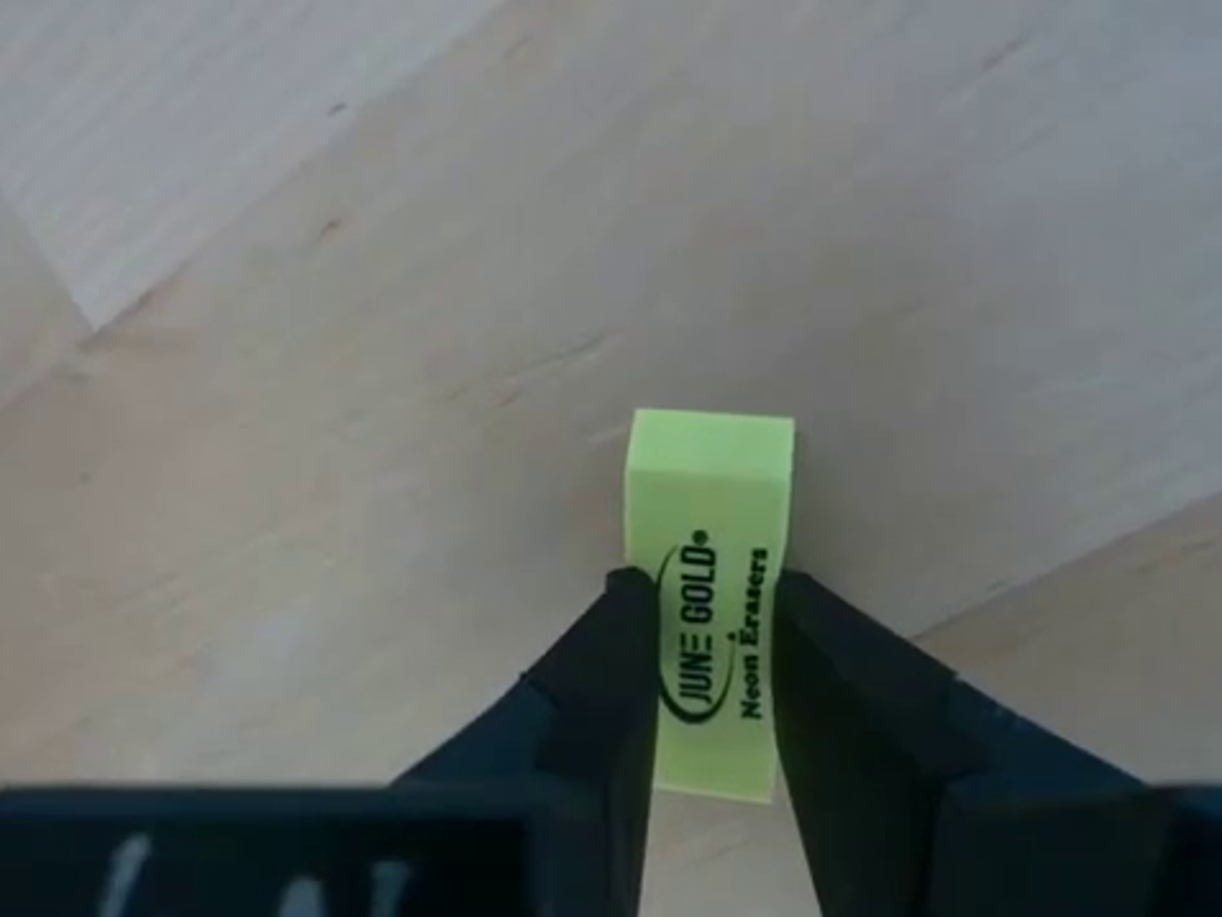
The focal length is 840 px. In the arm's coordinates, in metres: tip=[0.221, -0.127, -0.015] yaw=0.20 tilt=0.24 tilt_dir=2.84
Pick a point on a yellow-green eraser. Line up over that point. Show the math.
Yellow-green eraser: pixel (710, 523)
Spot straight below the gripper: (720, 605)
Gap right in the image ≈ -0.001 m
Gap up in the image ≈ 0.014 m
Image right, in the arm's axes = (cos(yaw), sin(yaw)) = (cos(0.20), sin(0.20)) = (0.980, 0.199)
Image up, in the arm's axes = (-sin(yaw), cos(yaw)) = (-0.199, 0.980)
Move = gap right × image right + gap up × image up = -0.001 × (0.980, 0.199) + 0.014 × (-0.199, 0.980) = (-0.004, 0.014) m
New position = tip + move = (0.221, -0.127) + (-0.004, 0.014) = (0.217, -0.113) m
Distance to move = √((-0.004)² + 0.014²) = 0.015 m
Lined up before moving (within 0.02 m)? 0.015 < 0.02, so yes
